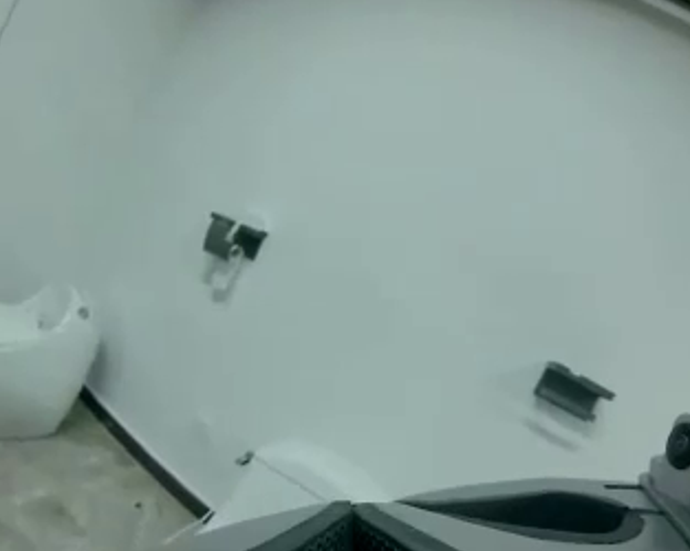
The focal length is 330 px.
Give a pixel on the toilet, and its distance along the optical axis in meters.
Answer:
[285, 477], 0.645 meters

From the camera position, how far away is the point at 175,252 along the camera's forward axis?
1.287 meters

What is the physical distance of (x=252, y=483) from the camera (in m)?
0.648

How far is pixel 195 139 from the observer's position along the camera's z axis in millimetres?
1389

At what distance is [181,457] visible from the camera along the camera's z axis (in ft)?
3.576

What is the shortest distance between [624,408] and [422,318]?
608mm

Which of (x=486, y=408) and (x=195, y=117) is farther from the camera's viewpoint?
(x=195, y=117)

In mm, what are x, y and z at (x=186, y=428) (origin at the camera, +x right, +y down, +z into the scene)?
(-613, 566, 1107)

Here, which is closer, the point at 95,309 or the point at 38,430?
the point at 38,430

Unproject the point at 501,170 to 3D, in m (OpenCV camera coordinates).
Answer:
(0.447, -0.314, 0.922)

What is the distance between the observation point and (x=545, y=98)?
921mm

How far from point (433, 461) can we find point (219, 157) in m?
1.340

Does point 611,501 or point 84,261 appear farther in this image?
point 84,261

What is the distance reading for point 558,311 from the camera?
791 mm

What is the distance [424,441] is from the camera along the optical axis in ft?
2.717

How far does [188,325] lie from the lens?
1.190 m

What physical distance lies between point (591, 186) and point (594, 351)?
461 mm

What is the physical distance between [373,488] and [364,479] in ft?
0.098
